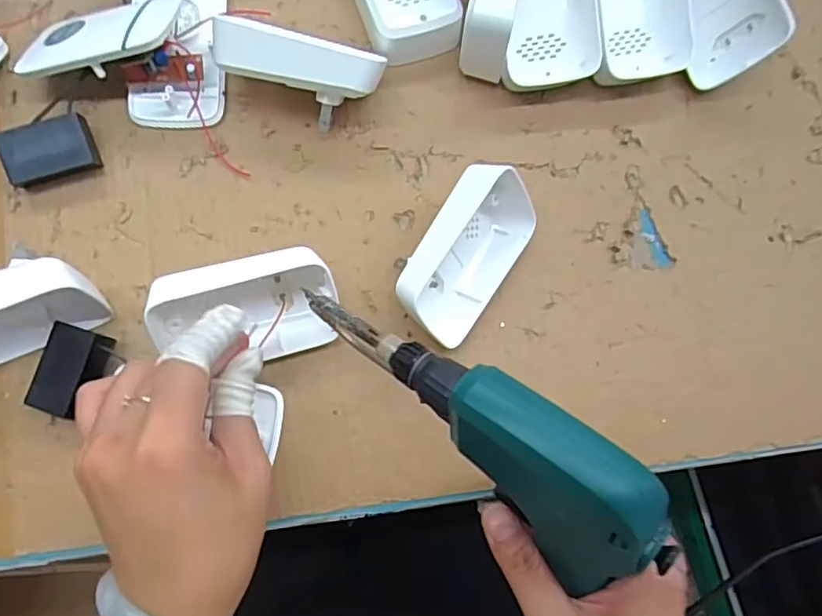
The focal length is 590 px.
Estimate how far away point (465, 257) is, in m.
0.305
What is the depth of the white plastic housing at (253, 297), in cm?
31.5
